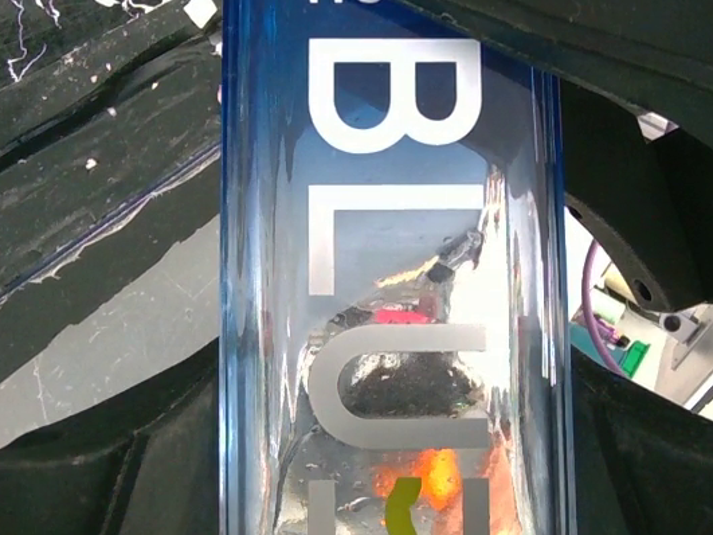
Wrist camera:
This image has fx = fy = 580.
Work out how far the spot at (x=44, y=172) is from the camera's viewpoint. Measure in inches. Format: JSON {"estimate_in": 11.7}
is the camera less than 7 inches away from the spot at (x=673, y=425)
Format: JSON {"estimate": true}
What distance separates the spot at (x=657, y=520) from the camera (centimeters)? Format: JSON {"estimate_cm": 5.9}
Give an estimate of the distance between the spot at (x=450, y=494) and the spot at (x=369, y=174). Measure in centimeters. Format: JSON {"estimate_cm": 5.0}
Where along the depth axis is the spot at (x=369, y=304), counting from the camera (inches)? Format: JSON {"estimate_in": 3.5}
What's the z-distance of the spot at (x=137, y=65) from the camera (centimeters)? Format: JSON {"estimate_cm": 30.9}
